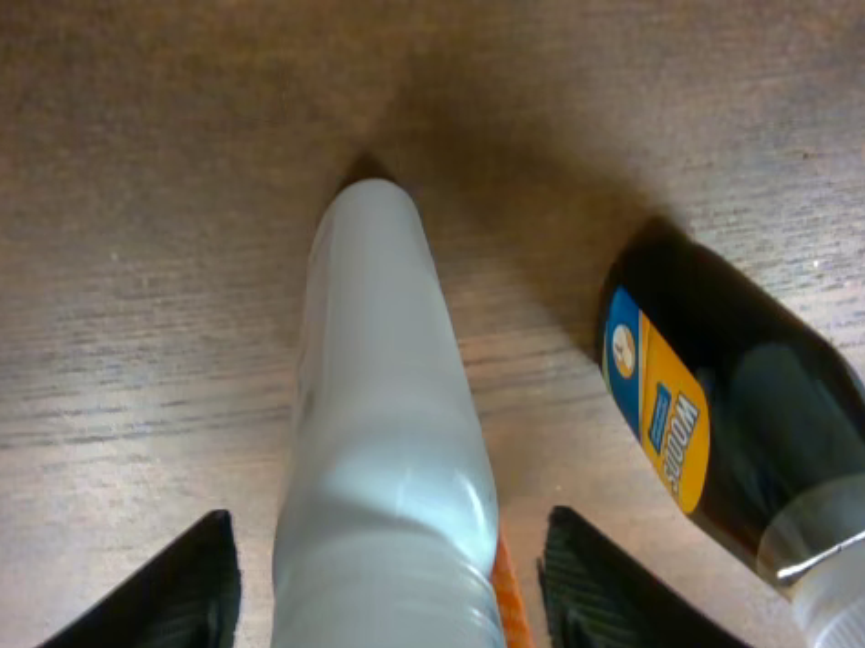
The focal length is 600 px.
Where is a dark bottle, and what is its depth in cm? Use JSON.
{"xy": [749, 411], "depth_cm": 11.2}
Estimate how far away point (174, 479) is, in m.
0.20
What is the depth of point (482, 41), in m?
0.14
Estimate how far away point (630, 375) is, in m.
0.15
